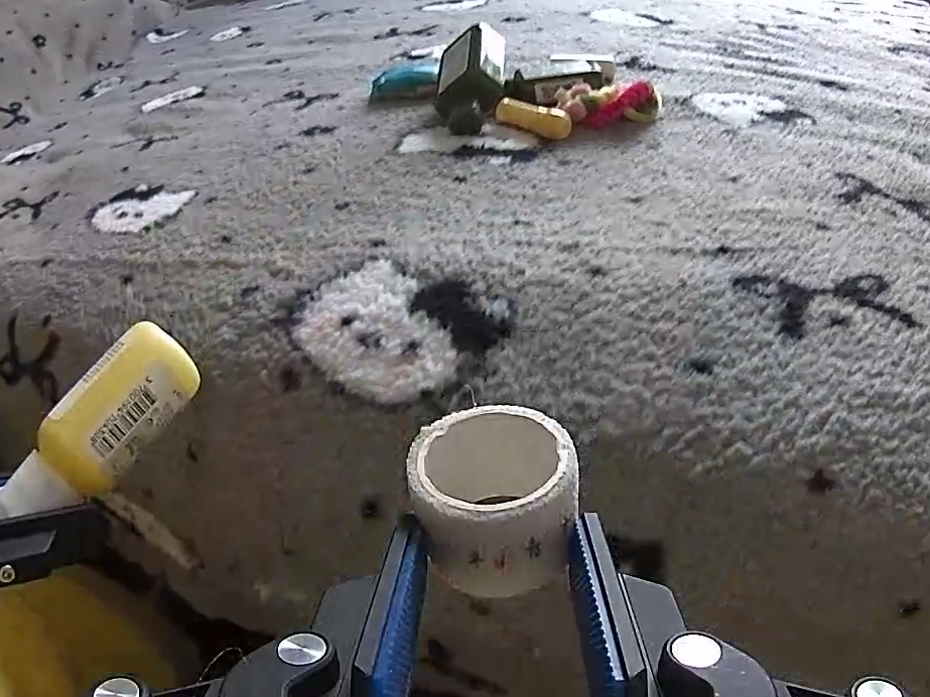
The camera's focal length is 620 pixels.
**Could you tell me whether the white tube at (x=495, y=477) would fit into a gap 0.02 m wide?
[1] Yes [2] No**
2

**I'd like the distance from the camera to the white tube at (x=495, y=477).
[1] 0.256 m [2] 0.129 m**
2

